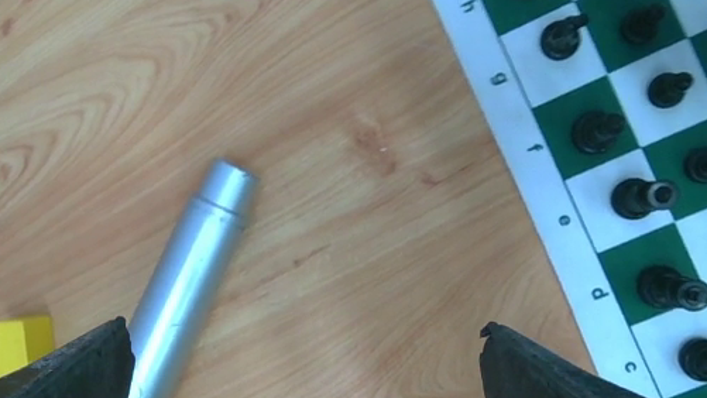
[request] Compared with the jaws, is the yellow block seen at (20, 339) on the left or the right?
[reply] left
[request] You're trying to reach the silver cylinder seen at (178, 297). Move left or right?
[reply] left
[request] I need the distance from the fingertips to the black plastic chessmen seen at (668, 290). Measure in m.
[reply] 0.189
